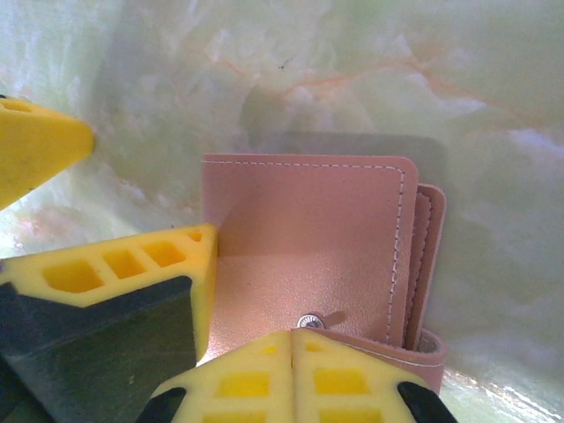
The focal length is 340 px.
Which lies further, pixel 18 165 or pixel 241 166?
pixel 18 165

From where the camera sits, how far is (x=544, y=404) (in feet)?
0.29

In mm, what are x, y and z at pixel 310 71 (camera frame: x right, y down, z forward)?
(8, -45, 109)

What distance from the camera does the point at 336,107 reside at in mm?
107

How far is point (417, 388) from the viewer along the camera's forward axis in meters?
0.06

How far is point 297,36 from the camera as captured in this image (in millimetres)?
110

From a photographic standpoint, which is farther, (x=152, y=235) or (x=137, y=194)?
(x=137, y=194)

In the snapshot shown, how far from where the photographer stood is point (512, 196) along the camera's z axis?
87mm

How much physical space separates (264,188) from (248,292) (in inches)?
1.42

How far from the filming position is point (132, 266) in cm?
8.5

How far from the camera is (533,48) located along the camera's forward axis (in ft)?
0.27

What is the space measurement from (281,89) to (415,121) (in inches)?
1.77

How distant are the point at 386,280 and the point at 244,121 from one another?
73 mm

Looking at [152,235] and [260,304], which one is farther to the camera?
[260,304]

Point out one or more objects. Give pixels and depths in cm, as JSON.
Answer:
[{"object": "snap button", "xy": [309, 321], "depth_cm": 10.8}]

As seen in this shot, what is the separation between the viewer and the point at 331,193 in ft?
0.33

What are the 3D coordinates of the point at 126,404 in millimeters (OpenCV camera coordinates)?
(-38, 47, 82)
